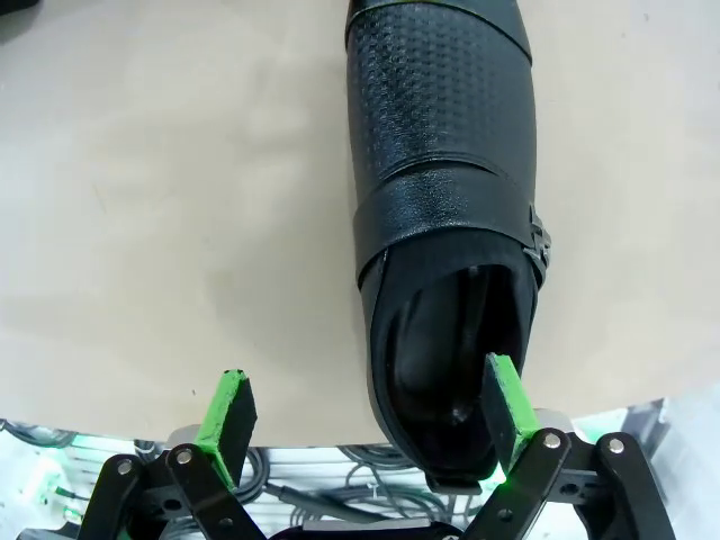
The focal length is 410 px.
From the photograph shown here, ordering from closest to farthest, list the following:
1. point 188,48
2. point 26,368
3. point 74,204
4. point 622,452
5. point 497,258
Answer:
point 622,452 → point 497,258 → point 188,48 → point 74,204 → point 26,368

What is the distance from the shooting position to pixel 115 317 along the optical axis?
0.754 ft

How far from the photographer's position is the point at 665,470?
1.391m

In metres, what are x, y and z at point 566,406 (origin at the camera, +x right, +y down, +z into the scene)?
(0.156, 0.095, 0.274)

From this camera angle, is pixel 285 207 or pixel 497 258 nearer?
pixel 497 258

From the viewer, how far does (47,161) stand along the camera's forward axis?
0.612ft

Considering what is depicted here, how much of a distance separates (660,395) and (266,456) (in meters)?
0.444

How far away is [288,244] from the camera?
216 millimetres

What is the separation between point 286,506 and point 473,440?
46.8 cm

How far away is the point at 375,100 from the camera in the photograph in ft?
0.472

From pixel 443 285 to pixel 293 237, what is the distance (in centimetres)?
10.0

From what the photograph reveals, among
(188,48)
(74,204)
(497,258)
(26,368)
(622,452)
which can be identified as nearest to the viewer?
(622,452)

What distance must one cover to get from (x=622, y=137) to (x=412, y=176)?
0.160 meters

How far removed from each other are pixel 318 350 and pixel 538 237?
148 mm

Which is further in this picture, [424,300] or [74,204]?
[74,204]

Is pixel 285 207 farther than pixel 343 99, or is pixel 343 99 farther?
pixel 285 207

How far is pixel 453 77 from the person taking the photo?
138 mm

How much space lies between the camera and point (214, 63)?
0.175 m

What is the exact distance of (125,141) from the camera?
18.7 centimetres

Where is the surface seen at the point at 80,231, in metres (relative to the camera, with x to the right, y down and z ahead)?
(-0.171, -0.031, 0.206)

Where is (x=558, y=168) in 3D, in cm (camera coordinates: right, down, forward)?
(11.0, -6.4, 20.3)

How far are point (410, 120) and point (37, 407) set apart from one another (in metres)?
0.365

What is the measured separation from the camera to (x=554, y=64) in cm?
18.0
